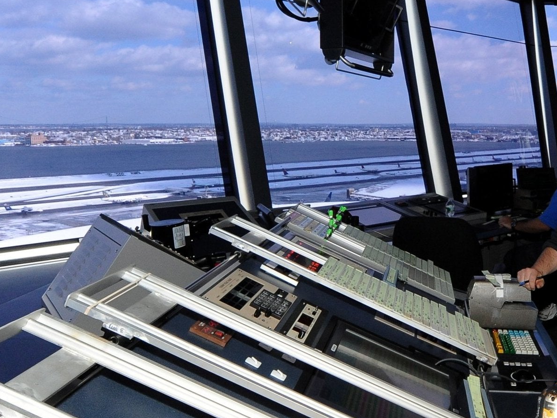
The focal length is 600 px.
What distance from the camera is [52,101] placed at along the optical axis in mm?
4319

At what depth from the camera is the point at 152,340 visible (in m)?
0.97

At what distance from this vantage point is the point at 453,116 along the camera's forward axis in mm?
6288

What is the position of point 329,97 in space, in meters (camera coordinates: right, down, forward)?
(0.47, -1.01, 5.40)

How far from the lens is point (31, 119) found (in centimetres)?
427

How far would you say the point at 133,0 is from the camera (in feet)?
14.8

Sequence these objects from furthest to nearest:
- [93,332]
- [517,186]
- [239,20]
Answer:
[517,186] > [239,20] > [93,332]

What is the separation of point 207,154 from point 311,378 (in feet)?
12.1

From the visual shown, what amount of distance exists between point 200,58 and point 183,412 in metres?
3.93

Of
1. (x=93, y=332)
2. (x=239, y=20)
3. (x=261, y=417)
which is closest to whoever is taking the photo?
(x=261, y=417)

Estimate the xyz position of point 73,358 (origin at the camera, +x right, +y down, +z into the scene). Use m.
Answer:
(-0.30, 0.23, 0.96)

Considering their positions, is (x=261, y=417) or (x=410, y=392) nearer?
(x=261, y=417)

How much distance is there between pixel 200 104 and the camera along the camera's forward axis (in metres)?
4.63

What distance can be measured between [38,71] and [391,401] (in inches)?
150

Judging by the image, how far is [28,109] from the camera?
13.9 feet

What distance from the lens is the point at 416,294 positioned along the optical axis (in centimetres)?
189

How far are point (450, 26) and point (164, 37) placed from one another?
3306 millimetres

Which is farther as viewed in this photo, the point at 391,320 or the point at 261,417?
the point at 391,320

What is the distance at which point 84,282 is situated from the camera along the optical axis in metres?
1.85

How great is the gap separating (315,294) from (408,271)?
2.27ft

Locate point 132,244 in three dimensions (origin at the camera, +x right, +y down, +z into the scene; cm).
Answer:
(-41, 10, 179)

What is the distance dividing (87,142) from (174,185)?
2.25ft

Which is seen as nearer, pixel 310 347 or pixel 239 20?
pixel 310 347
